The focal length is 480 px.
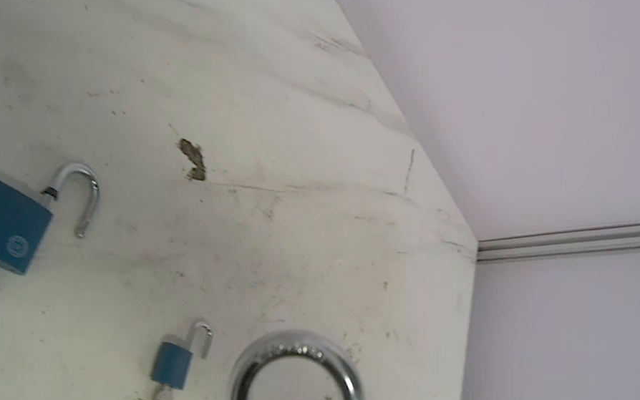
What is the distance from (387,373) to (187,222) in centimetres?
32.3

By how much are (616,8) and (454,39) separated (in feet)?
0.520

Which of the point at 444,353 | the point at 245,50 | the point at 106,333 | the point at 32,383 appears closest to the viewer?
the point at 32,383

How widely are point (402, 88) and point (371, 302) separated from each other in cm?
27.8

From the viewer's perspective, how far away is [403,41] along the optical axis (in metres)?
0.612

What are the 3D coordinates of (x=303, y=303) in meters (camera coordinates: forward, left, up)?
(0.443, 0.016, -0.092)

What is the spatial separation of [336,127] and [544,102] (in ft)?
0.945

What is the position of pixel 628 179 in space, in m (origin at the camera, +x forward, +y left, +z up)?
(0.709, -0.433, 0.021)

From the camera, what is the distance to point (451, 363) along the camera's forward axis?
0.714m

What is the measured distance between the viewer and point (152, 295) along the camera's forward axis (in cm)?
31.4

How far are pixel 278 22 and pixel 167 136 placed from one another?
18.1 centimetres

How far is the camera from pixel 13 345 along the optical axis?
24.0cm

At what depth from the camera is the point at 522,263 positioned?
0.866 m

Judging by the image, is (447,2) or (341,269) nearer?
(341,269)

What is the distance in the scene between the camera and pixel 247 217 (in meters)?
0.399

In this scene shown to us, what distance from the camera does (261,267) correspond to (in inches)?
15.93

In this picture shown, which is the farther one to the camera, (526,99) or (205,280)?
(526,99)

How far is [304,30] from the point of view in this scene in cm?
50.6

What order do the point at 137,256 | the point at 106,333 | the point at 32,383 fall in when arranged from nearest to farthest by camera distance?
the point at 32,383 < the point at 106,333 < the point at 137,256

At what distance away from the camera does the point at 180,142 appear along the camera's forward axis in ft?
1.161

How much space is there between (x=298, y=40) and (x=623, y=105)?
40.7 cm

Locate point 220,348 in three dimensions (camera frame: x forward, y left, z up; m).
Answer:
(0.354, 0.076, -0.106)

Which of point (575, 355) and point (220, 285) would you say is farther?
point (575, 355)
